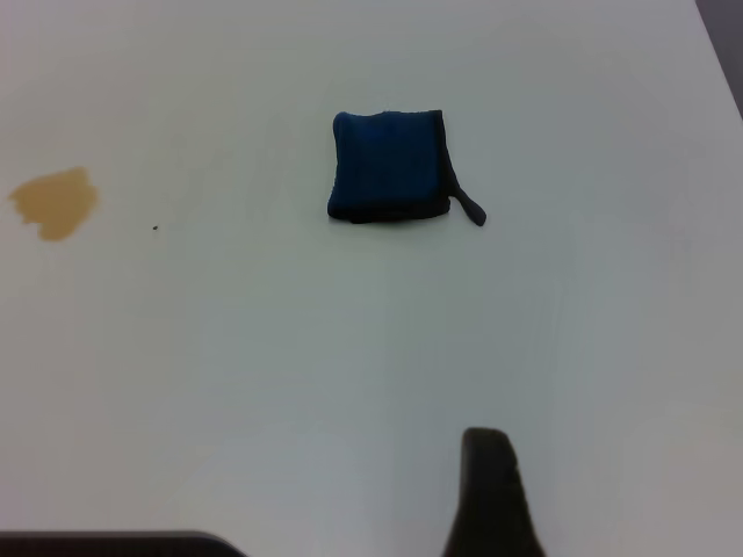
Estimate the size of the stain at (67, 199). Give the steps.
True size ≈ 6.2 cm
Edge pixels: (24, 221), (93, 186)
Apparent size = √((93 - 24)² + (221 - 186)²) = 77 px
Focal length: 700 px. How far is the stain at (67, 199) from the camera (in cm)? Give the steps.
Distance from the camera = focal length · true size / apparent size = 700 · 6.2 / 77 = 56.4 cm
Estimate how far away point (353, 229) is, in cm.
58.2
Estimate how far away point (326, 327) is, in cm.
53.3
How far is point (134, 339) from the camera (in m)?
0.531
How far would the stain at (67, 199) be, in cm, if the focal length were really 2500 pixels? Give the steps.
Distance from the camera = focal length · true size / apparent size = 2500 · 6.2 / 77 = 201.3 cm
